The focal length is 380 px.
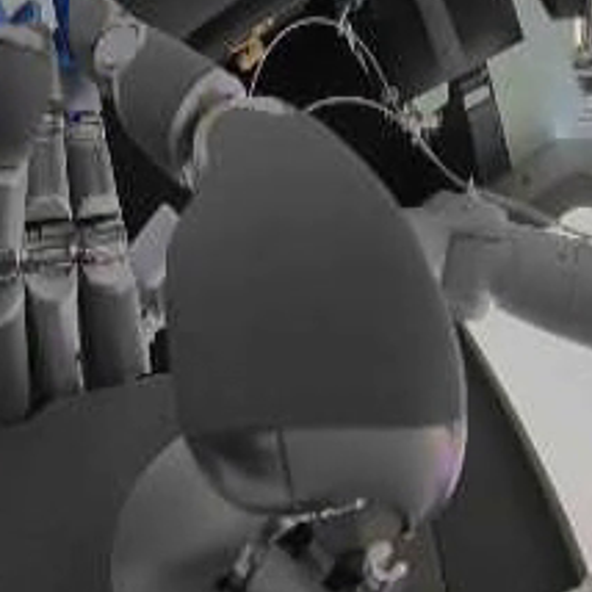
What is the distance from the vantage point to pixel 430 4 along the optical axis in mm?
929

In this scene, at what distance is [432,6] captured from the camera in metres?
0.93

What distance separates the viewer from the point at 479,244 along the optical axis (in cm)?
43.3

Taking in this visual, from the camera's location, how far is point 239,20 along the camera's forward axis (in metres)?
1.16
